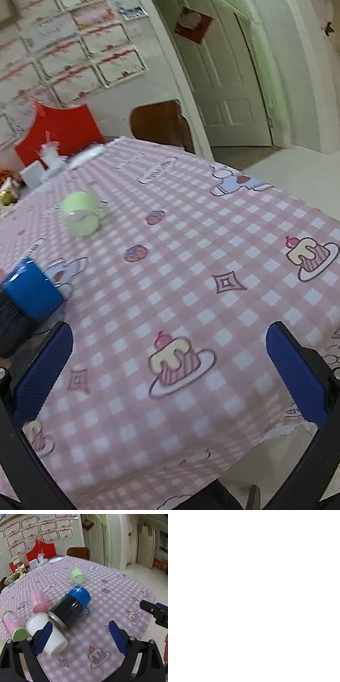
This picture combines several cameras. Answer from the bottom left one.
Measured point to point, the pink-and-green cup at <15, 626> and the pink cup at <39, 601> are 107mm apart.
From where the picture was taken, the pink-and-green cup at <15, 626> is about 135mm away.
The range from the camera to the pink cup at <39, 601> is 213mm.
